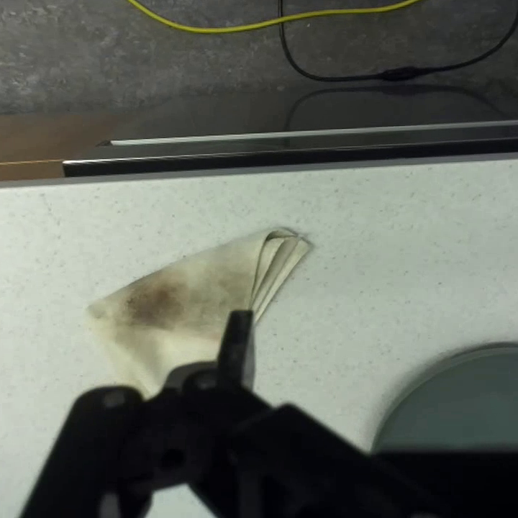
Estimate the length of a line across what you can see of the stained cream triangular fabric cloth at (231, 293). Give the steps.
Physical size ≈ 19.5 cm
Edges: (108, 355), (306, 256)
Size in the image = √((306 − 108)² + (355 − 256)²) = 221 px
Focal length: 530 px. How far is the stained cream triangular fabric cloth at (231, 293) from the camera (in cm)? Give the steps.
Depth = focal length × physical size / size in the image = 530 × 19.5 / 221 = 46.8 cm
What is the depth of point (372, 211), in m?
0.457
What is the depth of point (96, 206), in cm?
44.2
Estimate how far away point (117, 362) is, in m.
0.475
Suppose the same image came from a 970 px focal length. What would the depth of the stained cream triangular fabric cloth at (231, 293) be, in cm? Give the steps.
Depth = focal length × physical size / size in the image = 970 × 19.5 / 221 = 85.6 cm
